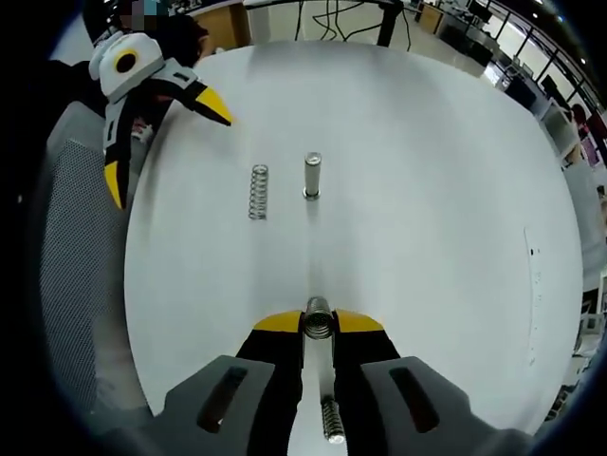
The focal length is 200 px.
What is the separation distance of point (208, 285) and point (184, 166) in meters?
0.142

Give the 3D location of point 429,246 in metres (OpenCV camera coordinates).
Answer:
(0.115, 0.022, 0.172)

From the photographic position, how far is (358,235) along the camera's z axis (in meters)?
0.175

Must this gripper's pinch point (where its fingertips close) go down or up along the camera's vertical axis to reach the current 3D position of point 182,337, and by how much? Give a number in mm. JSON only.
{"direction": "down", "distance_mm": 49}

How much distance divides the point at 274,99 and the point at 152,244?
23.6 cm

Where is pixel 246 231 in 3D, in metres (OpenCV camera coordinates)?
(-0.059, 0.007, 0.175)

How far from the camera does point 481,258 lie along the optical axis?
0.549ft

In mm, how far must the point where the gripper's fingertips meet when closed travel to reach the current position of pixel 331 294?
36

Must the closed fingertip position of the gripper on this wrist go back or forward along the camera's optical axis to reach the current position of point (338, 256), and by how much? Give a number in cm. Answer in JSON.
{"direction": "forward", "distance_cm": 4.4}

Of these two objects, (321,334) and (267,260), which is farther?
(267,260)

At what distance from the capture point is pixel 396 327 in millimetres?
149

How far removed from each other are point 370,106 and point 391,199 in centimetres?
13.8

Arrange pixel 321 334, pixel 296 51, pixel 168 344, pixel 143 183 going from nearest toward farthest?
pixel 321 334 < pixel 168 344 < pixel 143 183 < pixel 296 51

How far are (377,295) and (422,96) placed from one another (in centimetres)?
31.5

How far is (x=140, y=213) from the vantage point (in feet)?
0.593

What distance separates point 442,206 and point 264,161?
198 millimetres

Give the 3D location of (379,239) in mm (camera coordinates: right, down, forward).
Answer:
(62, 14, 174)

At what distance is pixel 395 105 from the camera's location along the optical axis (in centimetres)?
23.2

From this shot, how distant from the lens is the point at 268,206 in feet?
0.599

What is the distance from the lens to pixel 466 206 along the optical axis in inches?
7.34

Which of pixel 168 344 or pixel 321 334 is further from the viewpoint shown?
pixel 168 344

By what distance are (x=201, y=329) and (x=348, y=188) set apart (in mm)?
194

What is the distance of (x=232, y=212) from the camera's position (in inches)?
7.12

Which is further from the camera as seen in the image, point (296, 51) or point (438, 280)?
point (296, 51)

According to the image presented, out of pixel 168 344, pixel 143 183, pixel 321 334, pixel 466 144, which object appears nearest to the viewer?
pixel 321 334

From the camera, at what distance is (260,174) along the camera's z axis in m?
0.193

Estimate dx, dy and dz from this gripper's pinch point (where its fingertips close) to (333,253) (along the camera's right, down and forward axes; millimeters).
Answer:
(15, -37, 45)
